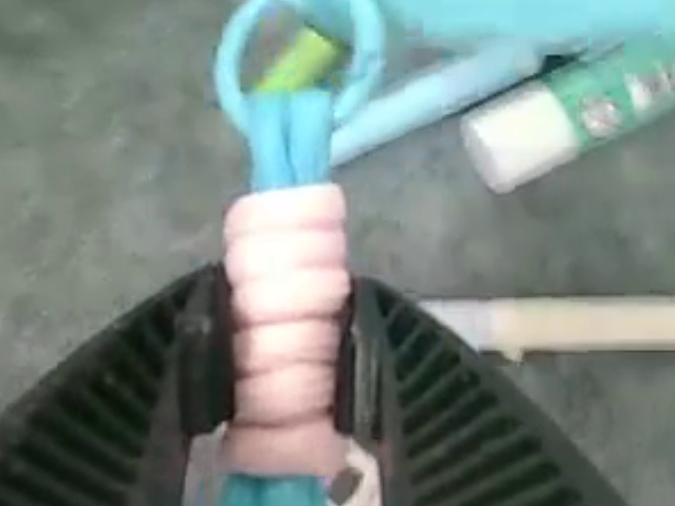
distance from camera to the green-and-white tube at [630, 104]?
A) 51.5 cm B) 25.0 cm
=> B
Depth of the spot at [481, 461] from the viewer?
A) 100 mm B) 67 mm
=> A
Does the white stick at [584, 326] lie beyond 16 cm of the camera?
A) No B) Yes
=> B
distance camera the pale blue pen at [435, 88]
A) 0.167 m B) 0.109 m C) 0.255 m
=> C
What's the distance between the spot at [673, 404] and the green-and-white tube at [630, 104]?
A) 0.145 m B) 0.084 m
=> B
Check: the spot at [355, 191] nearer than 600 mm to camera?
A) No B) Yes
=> B
